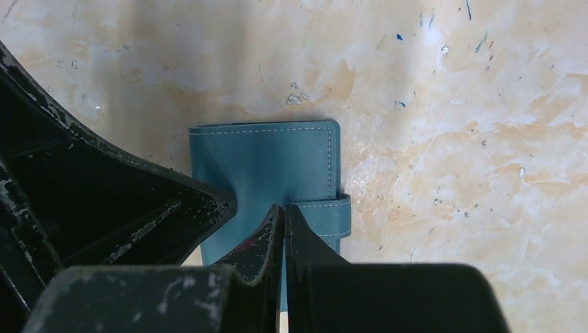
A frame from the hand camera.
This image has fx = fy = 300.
* **depth reading for the spot at pixel (331,23):** 0.153 m.
* **camera-to-spot at pixel (112,236) distance:** 0.100 m.
* **the spot at pixel (376,205) camera depth:** 0.175 m.
